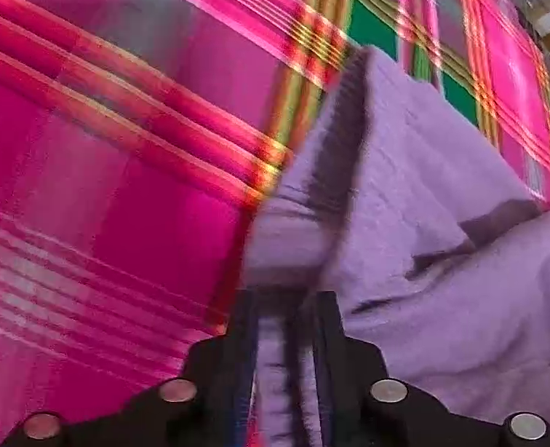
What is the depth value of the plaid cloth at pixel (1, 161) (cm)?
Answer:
10.8
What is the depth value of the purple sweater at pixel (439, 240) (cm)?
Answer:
17.1
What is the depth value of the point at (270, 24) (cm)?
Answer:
17.5
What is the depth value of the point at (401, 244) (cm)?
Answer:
15.8
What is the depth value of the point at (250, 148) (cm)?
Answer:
15.5
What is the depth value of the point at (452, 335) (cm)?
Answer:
16.6
